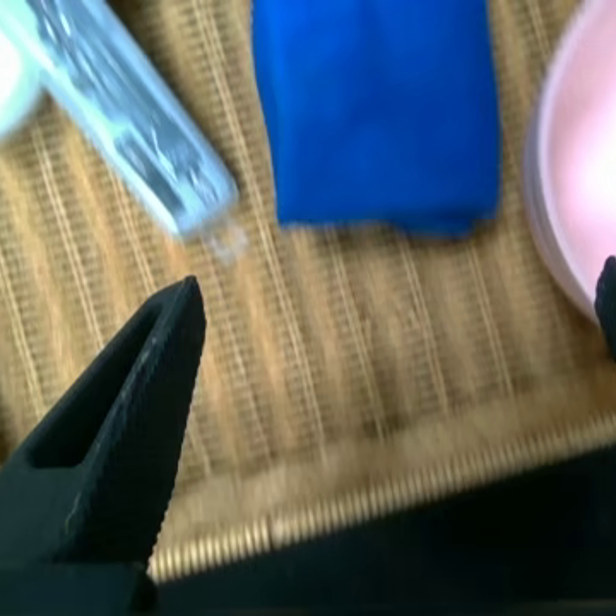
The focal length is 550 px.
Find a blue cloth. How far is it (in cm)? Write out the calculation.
Location: (375, 76)
Endpoints: (266, 118), (497, 118)
Size in pixels = 497 - 266 = 231 px
True size ≈ 8.9 cm
Depth = focal length × true size / size in pixels = 550 × 8.9 / 231 = 21.2 cm
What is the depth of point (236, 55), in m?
0.242
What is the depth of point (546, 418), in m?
0.226
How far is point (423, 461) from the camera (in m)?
0.219
